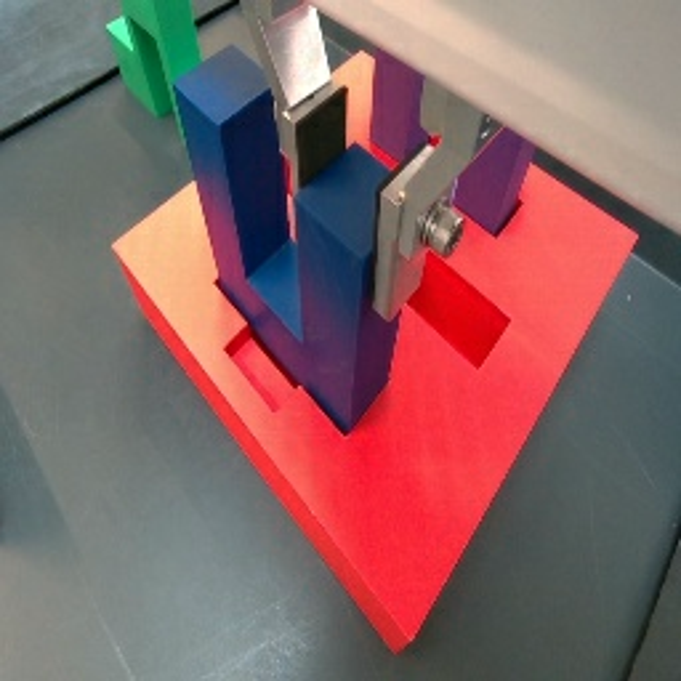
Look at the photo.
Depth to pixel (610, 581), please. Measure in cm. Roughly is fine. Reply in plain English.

22 cm from the camera.

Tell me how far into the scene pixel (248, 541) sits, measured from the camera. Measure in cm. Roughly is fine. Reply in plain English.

Approximately 23 cm.

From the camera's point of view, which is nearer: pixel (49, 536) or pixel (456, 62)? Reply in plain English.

Pixel (456, 62) sits closer.

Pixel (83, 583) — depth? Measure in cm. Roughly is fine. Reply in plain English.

It's about 22 cm away.

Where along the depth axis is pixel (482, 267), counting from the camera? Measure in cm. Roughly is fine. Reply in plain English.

I'd say 24 cm.

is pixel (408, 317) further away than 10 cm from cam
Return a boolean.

True

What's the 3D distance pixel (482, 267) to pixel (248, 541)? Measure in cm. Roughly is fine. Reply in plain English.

About 18 cm.

